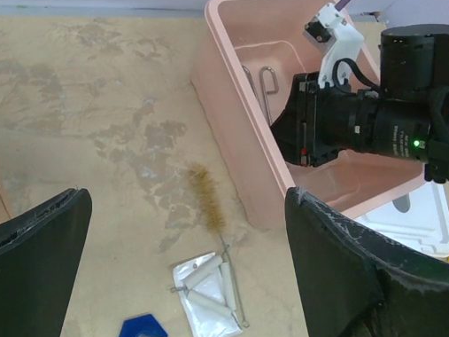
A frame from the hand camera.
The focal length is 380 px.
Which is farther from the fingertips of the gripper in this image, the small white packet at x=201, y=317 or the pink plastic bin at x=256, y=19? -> The pink plastic bin
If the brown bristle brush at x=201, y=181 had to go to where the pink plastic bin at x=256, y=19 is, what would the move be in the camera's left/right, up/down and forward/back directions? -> Right: 7.4 cm, up: 21.7 cm, forward: 1.1 cm
